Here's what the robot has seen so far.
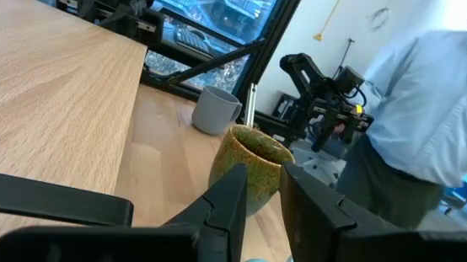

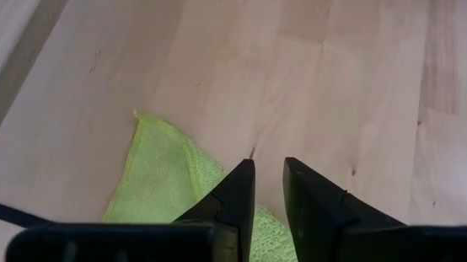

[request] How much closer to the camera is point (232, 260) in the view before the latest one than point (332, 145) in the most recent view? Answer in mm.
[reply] 172 millimetres
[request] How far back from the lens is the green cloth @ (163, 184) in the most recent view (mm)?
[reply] 229 millimetres
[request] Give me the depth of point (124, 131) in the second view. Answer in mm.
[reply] 243 millimetres
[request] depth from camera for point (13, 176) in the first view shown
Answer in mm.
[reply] 106 millimetres
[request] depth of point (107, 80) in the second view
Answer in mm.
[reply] 255 millimetres
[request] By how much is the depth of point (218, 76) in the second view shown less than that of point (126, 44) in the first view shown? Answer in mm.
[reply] 112 millimetres
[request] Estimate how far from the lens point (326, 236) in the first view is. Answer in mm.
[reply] 61 millimetres
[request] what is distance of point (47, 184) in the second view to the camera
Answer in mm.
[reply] 234 millimetres
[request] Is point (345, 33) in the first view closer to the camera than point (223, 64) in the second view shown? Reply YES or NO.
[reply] NO
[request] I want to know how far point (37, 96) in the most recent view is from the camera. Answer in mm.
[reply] 253 millimetres
